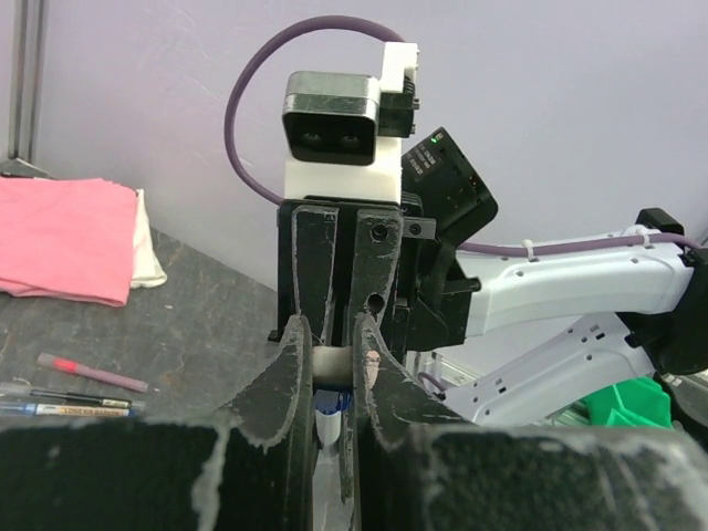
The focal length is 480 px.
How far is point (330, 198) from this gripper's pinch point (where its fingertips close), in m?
0.107

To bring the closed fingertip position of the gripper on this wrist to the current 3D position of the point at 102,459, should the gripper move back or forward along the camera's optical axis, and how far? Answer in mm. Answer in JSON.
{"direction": "back", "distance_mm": 117}

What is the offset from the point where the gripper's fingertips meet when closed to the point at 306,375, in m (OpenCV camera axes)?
(-0.004, 0.003, -0.052)

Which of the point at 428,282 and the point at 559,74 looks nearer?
the point at 428,282

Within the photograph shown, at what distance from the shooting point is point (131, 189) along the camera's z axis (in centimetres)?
81.0

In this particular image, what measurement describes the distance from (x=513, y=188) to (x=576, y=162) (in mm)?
87

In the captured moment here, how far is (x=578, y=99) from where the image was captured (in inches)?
24.22

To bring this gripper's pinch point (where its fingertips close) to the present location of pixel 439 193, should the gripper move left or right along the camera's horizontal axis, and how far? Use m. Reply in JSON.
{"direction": "right", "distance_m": 0.059}

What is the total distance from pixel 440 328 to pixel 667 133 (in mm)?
481

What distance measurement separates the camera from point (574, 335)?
18.10 inches

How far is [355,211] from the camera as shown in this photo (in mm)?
227

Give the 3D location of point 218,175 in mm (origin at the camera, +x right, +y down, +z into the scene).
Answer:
(-219, -145, 766)

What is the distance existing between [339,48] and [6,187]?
19.94 inches

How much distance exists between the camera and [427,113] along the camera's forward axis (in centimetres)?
66.1

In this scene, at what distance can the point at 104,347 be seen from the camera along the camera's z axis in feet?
1.856

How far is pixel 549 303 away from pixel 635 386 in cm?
68.1

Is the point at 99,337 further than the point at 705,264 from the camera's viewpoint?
Yes

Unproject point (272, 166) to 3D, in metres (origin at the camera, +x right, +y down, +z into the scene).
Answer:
(-0.127, -0.154, 0.742)

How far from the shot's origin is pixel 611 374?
1.444 ft

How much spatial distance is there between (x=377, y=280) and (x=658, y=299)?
0.941ft

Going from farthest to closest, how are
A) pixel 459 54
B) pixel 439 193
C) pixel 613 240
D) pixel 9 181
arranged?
pixel 9 181 > pixel 459 54 > pixel 613 240 > pixel 439 193

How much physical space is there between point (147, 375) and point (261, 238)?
31.2 cm

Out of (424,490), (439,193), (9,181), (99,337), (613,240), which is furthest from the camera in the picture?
(9,181)

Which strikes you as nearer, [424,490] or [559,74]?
[424,490]

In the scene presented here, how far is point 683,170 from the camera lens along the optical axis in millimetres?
630

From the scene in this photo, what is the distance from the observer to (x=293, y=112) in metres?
0.203

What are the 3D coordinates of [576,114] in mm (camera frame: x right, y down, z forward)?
(289, -196, 624)
